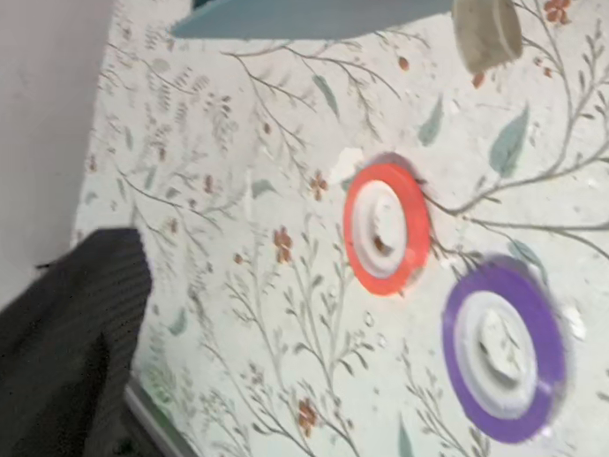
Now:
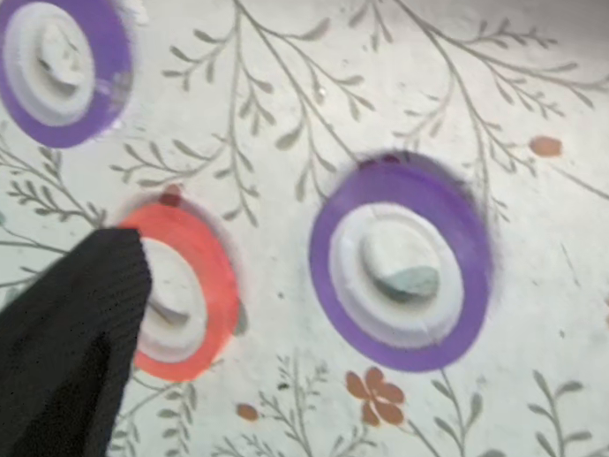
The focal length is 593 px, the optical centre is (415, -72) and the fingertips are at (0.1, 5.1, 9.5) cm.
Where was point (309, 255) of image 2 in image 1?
out of view
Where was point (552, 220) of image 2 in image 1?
out of view
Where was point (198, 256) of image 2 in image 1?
out of view
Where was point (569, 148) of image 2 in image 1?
out of view
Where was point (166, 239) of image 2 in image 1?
out of view
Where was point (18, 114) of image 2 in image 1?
[460, 390]
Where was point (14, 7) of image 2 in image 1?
[468, 290]
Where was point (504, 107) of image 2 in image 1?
out of view
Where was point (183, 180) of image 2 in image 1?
out of view
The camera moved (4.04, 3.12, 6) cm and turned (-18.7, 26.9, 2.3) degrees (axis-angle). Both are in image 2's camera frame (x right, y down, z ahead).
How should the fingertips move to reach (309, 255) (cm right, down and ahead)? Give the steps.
In image 1: out of view, so can't triangulate
Estimated depth ~ 17.7 cm
Right of the camera ~ -3.2 cm
Down from the camera ~ 9.1 cm
From the fingertips = (right, down, depth) - fingertips = (-3.2, 9.1, 17.7) - (0.1, 5.1, 9.5) = (-3.3, 4.0, 8.2) cm
Would the fingertips close on that exact spot? no
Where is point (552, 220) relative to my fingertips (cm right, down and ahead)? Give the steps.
In image 1: out of view, so can't triangulate
Estimated depth ~ 16.0 cm
Right of the camera ~ 3.7 cm
Down from the camera ~ 7.3 cm
From the fingertips = (right, down, depth) - fingertips = (3.7, 7.3, 16.0) - (0.1, 5.1, 9.5) = (3.6, 2.2, 6.5) cm
Would the fingertips close on that exact spot? no
